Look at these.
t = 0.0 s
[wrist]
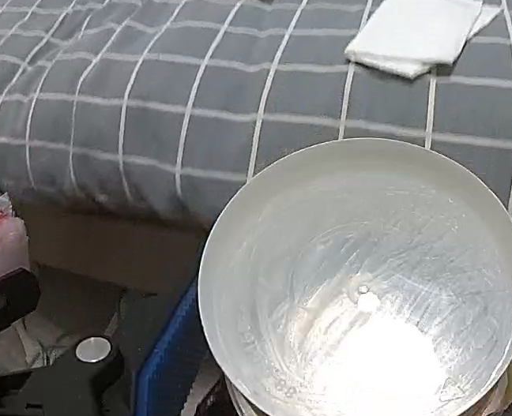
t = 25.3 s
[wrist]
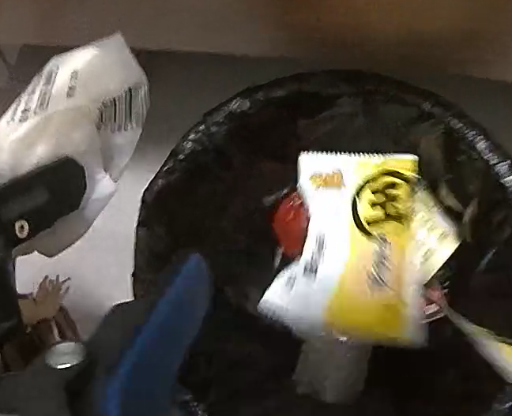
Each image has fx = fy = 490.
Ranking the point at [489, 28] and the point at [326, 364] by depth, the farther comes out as the point at [326, 364].
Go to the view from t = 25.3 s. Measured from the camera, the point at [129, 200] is 65.0 centimeters away.
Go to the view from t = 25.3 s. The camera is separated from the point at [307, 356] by 41.4 centimeters.
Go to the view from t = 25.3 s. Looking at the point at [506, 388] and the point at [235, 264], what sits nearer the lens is the point at [506, 388].
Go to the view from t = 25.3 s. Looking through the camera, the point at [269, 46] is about 31.4 centimeters away.
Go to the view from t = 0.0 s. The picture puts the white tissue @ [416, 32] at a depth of 27.1 centimeters.
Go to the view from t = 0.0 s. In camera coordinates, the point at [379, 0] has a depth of 32.0 centimeters.
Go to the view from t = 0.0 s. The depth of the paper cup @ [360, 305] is 8.7 centimeters.
